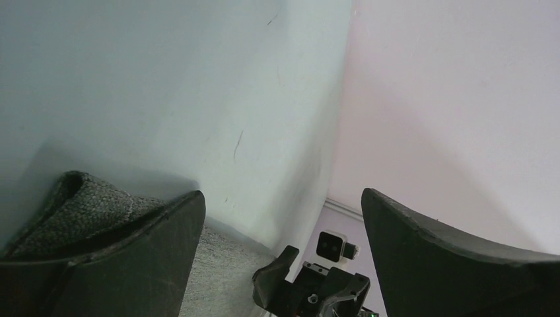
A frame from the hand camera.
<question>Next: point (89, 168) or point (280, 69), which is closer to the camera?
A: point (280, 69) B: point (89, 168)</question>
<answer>B</answer>
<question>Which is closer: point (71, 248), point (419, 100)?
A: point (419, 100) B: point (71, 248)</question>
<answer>B</answer>
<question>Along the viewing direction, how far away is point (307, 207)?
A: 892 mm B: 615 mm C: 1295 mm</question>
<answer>B</answer>
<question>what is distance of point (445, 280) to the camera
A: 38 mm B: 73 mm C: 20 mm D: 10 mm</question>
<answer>B</answer>
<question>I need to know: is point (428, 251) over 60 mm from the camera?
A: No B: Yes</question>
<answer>B</answer>
